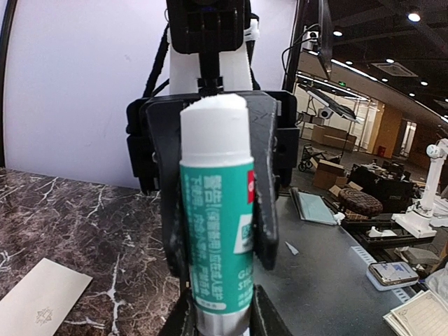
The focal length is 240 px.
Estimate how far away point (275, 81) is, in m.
0.732
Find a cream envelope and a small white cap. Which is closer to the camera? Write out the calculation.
Cream envelope: at (35, 308), depth ≈ 23.7 cm
Small white cap: at (215, 122), depth ≈ 6.1 cm
Compare the depths: 6.1 < 23.7
Closer: small white cap
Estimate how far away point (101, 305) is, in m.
0.291
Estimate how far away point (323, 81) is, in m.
4.241
